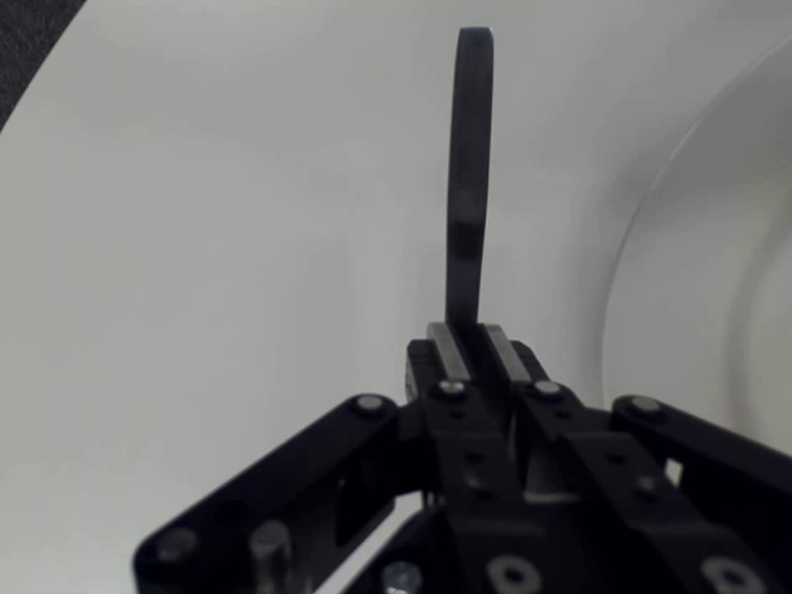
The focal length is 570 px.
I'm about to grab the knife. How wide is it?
approx. 11 millimetres
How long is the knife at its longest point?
approx. 84 millimetres
